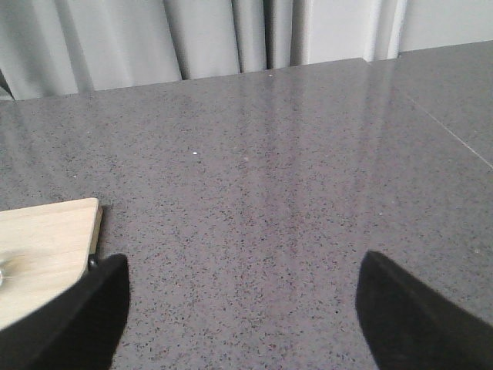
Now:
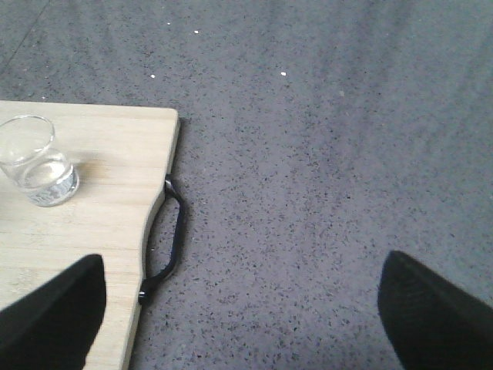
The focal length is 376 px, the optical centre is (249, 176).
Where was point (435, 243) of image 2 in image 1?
[341, 261]
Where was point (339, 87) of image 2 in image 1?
[243, 155]
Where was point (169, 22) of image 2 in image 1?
[88, 131]
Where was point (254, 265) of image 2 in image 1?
[182, 317]
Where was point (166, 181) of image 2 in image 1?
[89, 261]
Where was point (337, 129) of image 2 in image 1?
[246, 187]
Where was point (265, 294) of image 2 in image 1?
[195, 342]
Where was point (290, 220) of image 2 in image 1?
[213, 270]
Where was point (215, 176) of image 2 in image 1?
[139, 248]
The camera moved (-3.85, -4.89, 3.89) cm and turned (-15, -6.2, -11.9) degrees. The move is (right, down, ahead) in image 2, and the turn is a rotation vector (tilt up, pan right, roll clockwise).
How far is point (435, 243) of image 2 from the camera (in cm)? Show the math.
In image 1: (341, 261)
Lens distortion: small
Without the rotation = (341, 261) rotated by (15, 6.2, 11.9) degrees = (372, 184)
Disparity in x = 372 - 435 = -63 px
Pixels from centre = 372 - 249 = 123 px
Depth = (focal length * move right - pixels from centre * move ahead) / disparity = (376 * (-3.85) - 123 * 3.89) / (-63) = (-1447.6 - 478.47) / (-63) = -1926.07 / (-63) = 30.6 cm
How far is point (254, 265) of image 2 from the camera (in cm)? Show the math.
In image 1: (182, 317)
Lens distortion: small
Without the rotation = (182, 317) rotated by (15, 6.2, 11.9) degrees = (210, 201)
Disparity in y = 201 - 265 = -64 px
Pixels from centre = 201 - 176 = 25 px
Depth = (focal length * move down - pixels from centre * move ahead) / disparity = (376 * (-4.89) - 25 * 3.89) / (-64) = (-1838.64 - 97.25) / (-64) = -1935.89 / (-64) = 30.2 cm
